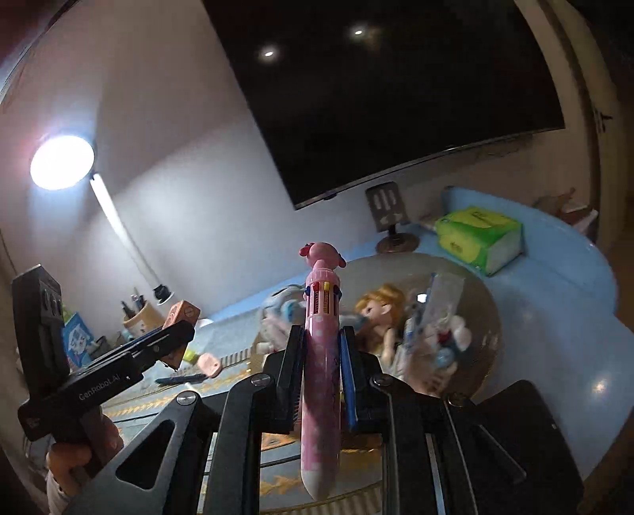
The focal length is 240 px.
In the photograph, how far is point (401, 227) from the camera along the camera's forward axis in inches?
20.45

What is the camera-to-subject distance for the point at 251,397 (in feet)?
0.222

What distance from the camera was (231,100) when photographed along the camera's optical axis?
0.349 metres

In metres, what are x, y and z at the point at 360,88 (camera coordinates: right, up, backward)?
(0.059, 0.281, -0.296)

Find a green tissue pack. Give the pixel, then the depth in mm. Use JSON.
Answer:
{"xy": [479, 238], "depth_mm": 285}

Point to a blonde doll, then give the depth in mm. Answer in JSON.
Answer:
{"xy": [382, 313], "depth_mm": 228}

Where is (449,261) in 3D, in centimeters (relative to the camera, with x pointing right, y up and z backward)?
(14.7, 1.1, -25.4)

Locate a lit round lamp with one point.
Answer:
(61, 163)

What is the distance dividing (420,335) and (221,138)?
44.8 centimetres

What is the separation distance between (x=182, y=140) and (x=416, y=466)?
52.6 cm

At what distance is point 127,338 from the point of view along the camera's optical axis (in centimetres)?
48.0

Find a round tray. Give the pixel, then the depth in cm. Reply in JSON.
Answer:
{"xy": [487, 313], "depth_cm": 18.1}

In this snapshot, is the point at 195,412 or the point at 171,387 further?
the point at 171,387

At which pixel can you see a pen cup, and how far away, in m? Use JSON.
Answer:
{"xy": [140, 317], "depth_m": 0.424}

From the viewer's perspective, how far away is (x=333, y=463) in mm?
83

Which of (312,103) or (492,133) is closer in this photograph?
(312,103)

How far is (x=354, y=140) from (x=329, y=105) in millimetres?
67

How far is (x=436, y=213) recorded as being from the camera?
50.2 cm

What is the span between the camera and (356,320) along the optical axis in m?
0.220

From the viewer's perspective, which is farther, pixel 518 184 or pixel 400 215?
pixel 518 184

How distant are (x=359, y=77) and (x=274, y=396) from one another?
41.0 cm

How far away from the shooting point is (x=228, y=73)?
32.2 cm

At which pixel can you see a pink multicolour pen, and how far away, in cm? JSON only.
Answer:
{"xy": [321, 357], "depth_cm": 10.7}
